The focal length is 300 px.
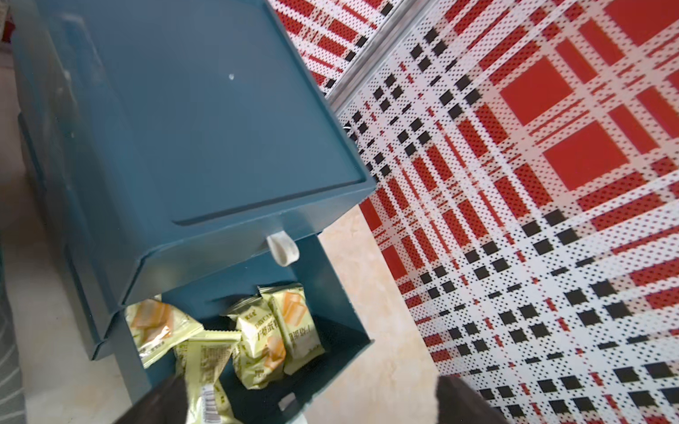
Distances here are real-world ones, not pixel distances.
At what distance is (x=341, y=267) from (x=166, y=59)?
1.335 ft

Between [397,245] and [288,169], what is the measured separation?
51.0cm

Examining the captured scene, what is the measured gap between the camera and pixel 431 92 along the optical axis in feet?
1.98

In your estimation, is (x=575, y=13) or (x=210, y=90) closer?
(x=210, y=90)

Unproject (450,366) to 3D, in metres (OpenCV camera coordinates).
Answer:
(0.219, 0.291, 0.618)

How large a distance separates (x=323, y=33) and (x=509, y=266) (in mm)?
511

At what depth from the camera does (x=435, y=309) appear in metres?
0.63

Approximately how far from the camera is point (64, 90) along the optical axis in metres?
0.13

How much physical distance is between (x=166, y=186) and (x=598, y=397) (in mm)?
638

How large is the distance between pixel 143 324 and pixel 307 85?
22.1 cm

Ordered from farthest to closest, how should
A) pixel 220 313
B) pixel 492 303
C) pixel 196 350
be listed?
pixel 492 303, pixel 220 313, pixel 196 350

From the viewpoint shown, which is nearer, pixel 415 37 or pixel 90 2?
pixel 90 2

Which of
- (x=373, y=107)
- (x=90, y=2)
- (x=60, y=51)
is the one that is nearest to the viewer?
(x=60, y=51)

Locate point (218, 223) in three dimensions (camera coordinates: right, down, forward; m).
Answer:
(-0.059, 0.005, 0.139)

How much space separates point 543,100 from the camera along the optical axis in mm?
497

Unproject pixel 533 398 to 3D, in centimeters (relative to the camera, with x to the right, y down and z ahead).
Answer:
(32.3, 29.5, 53.3)

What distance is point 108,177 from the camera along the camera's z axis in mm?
122

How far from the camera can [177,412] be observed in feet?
0.29

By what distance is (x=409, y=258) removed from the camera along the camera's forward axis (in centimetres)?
65.7

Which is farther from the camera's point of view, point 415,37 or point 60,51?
point 415,37

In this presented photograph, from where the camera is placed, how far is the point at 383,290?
0.57 meters

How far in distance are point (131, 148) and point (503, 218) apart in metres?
0.56

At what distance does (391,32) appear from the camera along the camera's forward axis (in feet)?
2.01
